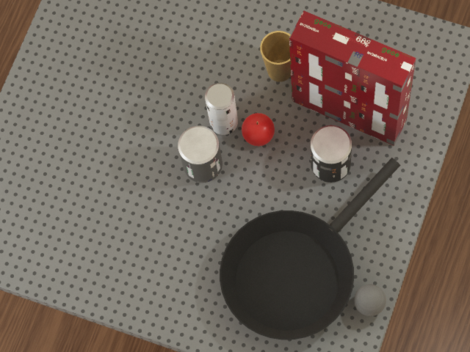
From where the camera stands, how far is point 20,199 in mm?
2730

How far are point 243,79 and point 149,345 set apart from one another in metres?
0.91

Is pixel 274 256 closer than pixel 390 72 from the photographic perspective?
No

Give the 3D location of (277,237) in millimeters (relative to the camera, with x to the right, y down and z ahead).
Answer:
(77, 113, 2673)

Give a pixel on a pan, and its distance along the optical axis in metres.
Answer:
(292, 268), 2.652 metres

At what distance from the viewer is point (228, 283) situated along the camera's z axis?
2626mm

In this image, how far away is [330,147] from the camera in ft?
8.58

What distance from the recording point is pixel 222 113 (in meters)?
2.65

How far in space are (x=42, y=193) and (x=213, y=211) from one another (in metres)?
0.32

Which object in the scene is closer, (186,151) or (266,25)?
(186,151)

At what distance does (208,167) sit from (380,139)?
334 millimetres

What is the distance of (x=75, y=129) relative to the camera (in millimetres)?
2771

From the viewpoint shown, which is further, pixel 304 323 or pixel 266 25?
pixel 266 25

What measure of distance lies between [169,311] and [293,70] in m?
0.49

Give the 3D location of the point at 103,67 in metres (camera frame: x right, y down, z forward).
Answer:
(-0.252, -0.209, 2.811)

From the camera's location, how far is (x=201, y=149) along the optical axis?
103.38 inches

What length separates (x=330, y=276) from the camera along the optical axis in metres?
2.64

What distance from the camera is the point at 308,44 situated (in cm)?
249.1
